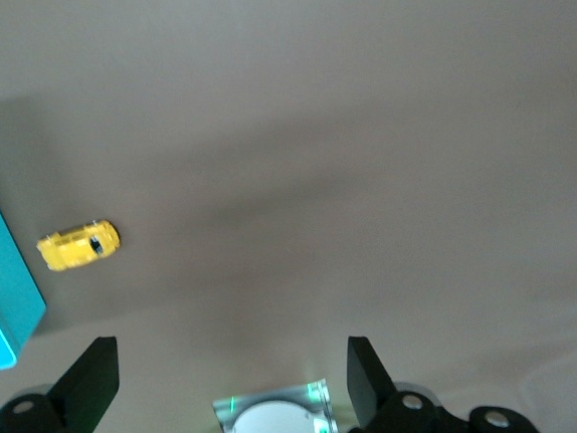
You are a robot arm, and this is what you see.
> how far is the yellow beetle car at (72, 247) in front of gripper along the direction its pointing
13.5 inches
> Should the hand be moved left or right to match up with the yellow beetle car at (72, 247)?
left
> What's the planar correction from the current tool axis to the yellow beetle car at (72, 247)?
9.2 inches left, 1.4 inches down
